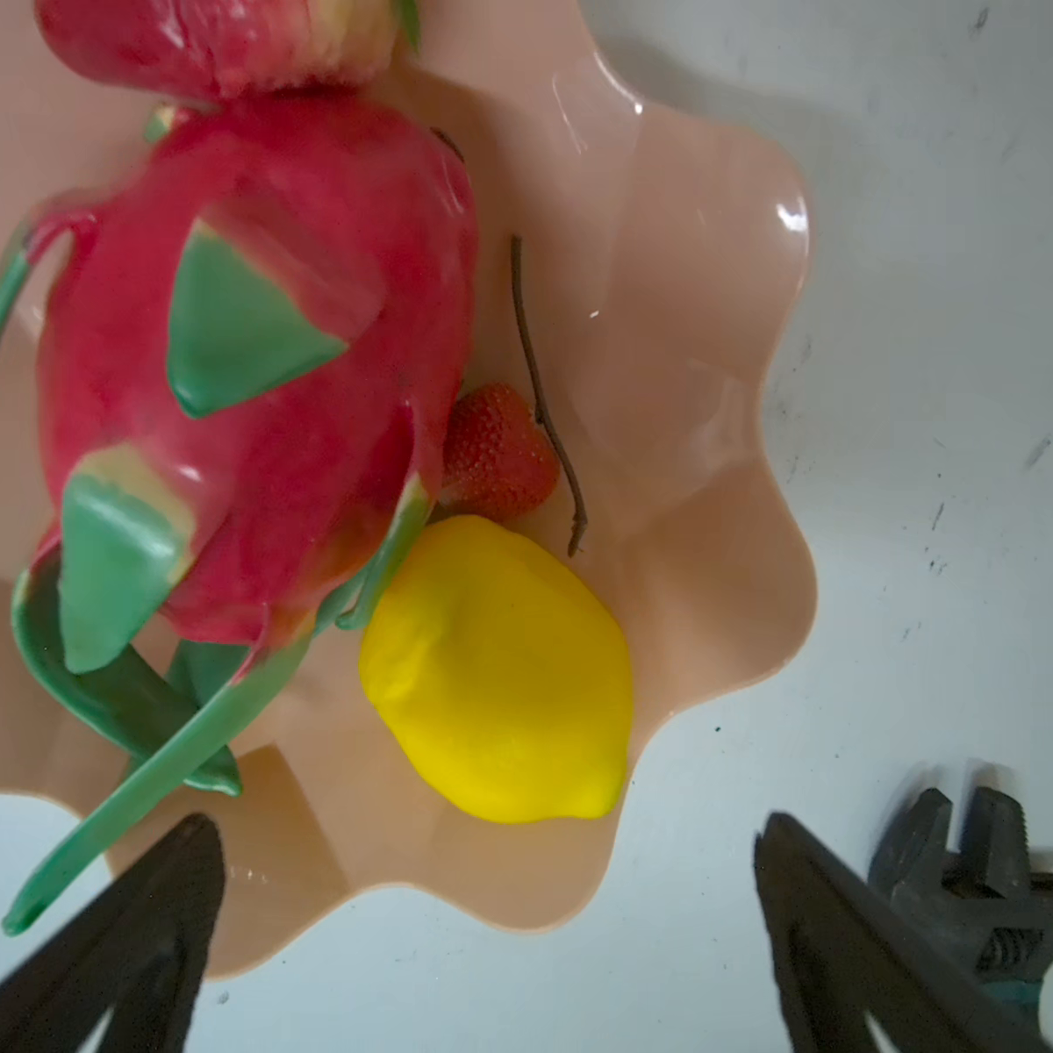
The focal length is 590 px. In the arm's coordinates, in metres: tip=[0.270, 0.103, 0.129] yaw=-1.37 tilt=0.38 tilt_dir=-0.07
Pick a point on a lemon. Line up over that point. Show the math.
Lemon: pixel (490, 666)
Going straight down, the gripper lands at: (456, 701)
Offset right in the image ~ 0.009 m
Offset up in the image ~ 0.008 m
Image right, in the arm's axes = (cos(yaw), sin(yaw)) = (cos(-1.37), sin(-1.37)) = (0.199, -0.980)
Image up, in the arm's axes = (-sin(yaw), cos(yaw)) = (0.980, 0.199)
Move = offset right * image right + offset up * image up = 0.009 * (0.199, -0.980) + 0.008 * (0.980, 0.199) = (0.010, -0.007) m
New position = tip + move = (0.270, 0.103) + (0.010, -0.007) = (0.280, 0.096) m
Distance to move = sqrt(0.010**2 + (-0.007)**2) = 0.012 m
Already lined up (within 0.02 m)? 0.012 < 0.02, so yes
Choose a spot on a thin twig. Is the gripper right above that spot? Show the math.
Thin twig: pixel (539, 395)
Going straight down, the gripper lands at: (456, 701)
Offset right in the image ~ 0.027 m
Offset up in the image ~ 0.077 m
Image right, in the arm's axes = (cos(yaw), sin(yaw)) = (cos(-1.37), sin(-1.37)) = (0.199, -0.980)
Image up, in the arm's axes = (-sin(yaw), cos(yaw)) = (0.980, 0.199)
Move = offset right * image right + offset up * image up = 0.027 * (0.199, -0.980) + 0.077 * (0.980, 0.199) = (0.081, -0.011) m
New position = tip + move = (0.270, 0.103) + (0.081, -0.011) = (0.351, 0.092) m
Distance to move = sqrt(0.081**2 + (-0.011)**2) = 0.082 m
Lined up (within 0.02 m)? 0.082 >= 0.02, so no
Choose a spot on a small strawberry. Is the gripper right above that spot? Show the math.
Small strawberry: pixel (490, 449)
Going straight down, the gripper lands at: (456, 701)
Offset right in the image ~ 0.010 m
Offset up in the image ~ 0.061 m
Image right, in the arm's axes = (cos(yaw), sin(yaw)) = (cos(-1.37), sin(-1.37)) = (0.199, -0.980)
Image up, in the arm's axes = (-sin(yaw), cos(yaw)) = (0.980, 0.199)
Move = offset right * image right + offset up * image up = 0.010 * (0.199, -0.980) + 0.061 * (0.980, 0.199) = (0.062, 0.002) m
New position = tip + move = (0.270, 0.103) + (0.062, 0.002) = (0.332, 0.105) m
Distance to move = sqrt(0.062**2 + 0.002**2) = 0.062 m
Lined up (within 0.02 m)? 0.062 >= 0.02, so no
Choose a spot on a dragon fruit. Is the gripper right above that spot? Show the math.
Dragon fruit: pixel (262, 383)
Going straight down, the gripper lands at: (456, 701)
Offset right in the image ~ -0.038 m
Offset up in the image ~ 0.071 m
Image right, in the arm's axes = (cos(yaw), sin(yaw)) = (cos(-1.37), sin(-1.37)) = (0.199, -0.980)
Image up, in the arm's axes = (-sin(yaw), cos(yaw)) = (0.980, 0.199)
Move = offset right * image right + offset up * image up = -0.038 * (0.199, -0.980) + 0.071 * (0.980, 0.199) = (0.062, 0.051) m
New position = tip + move = (0.270, 0.103) + (0.062, 0.051) = (0.332, 0.154) m
Distance to move = sqrt(0.062**2 + 0.051**2) = 0.080 m
Lined up (within 0.02 m)? 0.080 >= 0.02, so no
